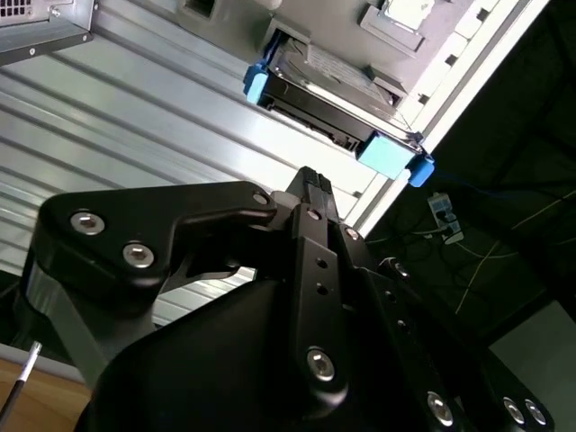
> closer one? the disk near column 328, row 107 / the spot at pixel column 305, row 364
the spot at pixel column 305, row 364
> From the camera, how far is the spot at pixel column 337, row 371?
about 6.5 cm
> Camera-to-spot at pixel column 391, row 220 range?
about 141.2 cm
> Give me the range from the camera to the spot at pixel column 567, row 76.
about 107.0 cm
> Let me know the depth of the spot at pixel column 323, row 94.
about 20.2 cm
